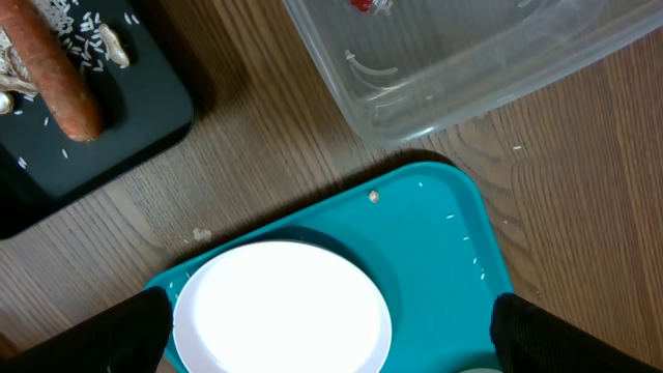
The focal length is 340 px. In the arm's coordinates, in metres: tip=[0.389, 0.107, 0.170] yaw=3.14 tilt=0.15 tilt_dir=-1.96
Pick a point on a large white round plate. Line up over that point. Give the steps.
Large white round plate: at (282, 311)
Where the gripper would land: (319, 159)
Offset right in the picture ≈ -0.033 m
Offset up in the picture ≈ -0.138 m
Picture right, in the arm's axes = (cos(yaw), sin(yaw)) = (cos(3.14), sin(3.14)) = (-1.000, 0.002)
Picture up, in the arm's axes = (-sin(yaw), cos(yaw)) = (-0.002, -1.000)
Move = offset right × picture right + offset up × picture up = -0.033 × (-1.000, 0.002) + (-0.138) × (-0.002, -1.000) = (0.033, 0.138) m
Goal = tip + move = (0.389, 0.107) + (0.033, 0.138) = (0.422, 0.245) m
Distance to move = √(0.033² + 0.138²) = 0.142 m
Lined up already (within 0.02 m)? 0.142 ≥ 0.02, so no
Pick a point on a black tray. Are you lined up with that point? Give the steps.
Black tray: at (141, 93)
Where the gripper would land: (319, 159)
Offset right in the picture ≈ -0.127 m
Offset up in the picture ≈ 0.049 m
Picture right, in the arm's axes = (cos(yaw), sin(yaw)) = (cos(3.14), sin(3.14)) = (-1.000, 0.002)
Picture up, in the arm's axes = (-sin(yaw), cos(yaw)) = (-0.002, -1.000)
Move = offset right × picture right + offset up × picture up = -0.127 × (-1.000, 0.002) + 0.049 × (-0.002, -1.000) = (0.127, -0.049) m
Goal = tip + move = (0.389, 0.107) + (0.127, -0.049) = (0.516, 0.058) m
Distance to move = √(0.127² + (-0.049)²) = 0.136 m
Lined up (within 0.02 m)? 0.136 ≥ 0.02, so no
